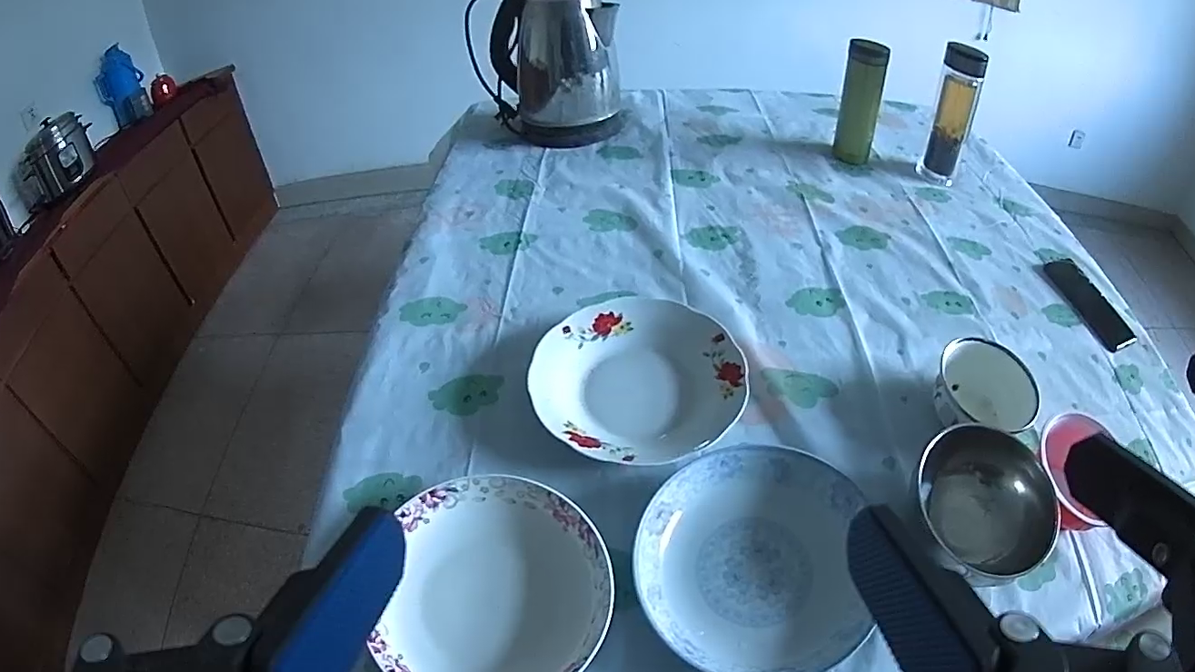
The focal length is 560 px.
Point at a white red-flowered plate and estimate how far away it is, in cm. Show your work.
Pixel: (636, 380)
Edge pixels: (528, 380), (748, 380)
Apparent span = 748 − 528 = 220 px
Physical span ≈ 17.8 cm
Depth = focal length × physical span / apparent span = 560 × 17.8 / 220 = 45.3 cm
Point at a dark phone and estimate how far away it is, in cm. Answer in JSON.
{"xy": [1065, 273], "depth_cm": 56.8}
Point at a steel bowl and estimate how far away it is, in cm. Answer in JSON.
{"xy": [984, 495], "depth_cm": 35.3}
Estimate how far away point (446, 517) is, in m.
0.380
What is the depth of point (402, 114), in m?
2.046
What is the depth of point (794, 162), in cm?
74.4
